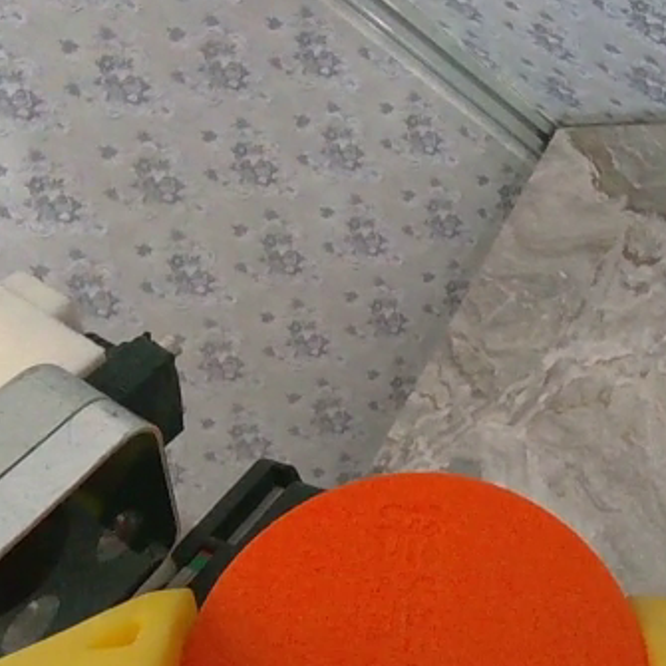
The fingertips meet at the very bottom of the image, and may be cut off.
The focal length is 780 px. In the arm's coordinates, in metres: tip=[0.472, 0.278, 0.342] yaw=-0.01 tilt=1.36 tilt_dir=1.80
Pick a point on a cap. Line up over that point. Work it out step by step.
Cap: pixel (408, 665)
Where the gripper would land: (409, 640)
Error right in the image ≈ 0.012 m
Error up in the image ≈ -0.011 m
Image right, in the arm's axes = (cos(yaw), sin(yaw)) = (cos(-0.01), sin(-0.01)) = (1.000, -0.010)
Image up, in the arm's axes = (-sin(yaw), cos(yaw)) = (0.010, 1.000)
Move = error right · image right + error up · image up = 0.012 · (1.000, -0.010) + (-0.011) · (0.010, 1.000) = (0.012, -0.011) m
New position = tip + move = (0.472, 0.278) + (0.012, -0.011) = (0.484, 0.267) m
Distance to move = √(0.012² + (-0.011)²) = 0.016 m
Lined up before the move (within 0.02 m)? 0.016 < 0.02, so yes
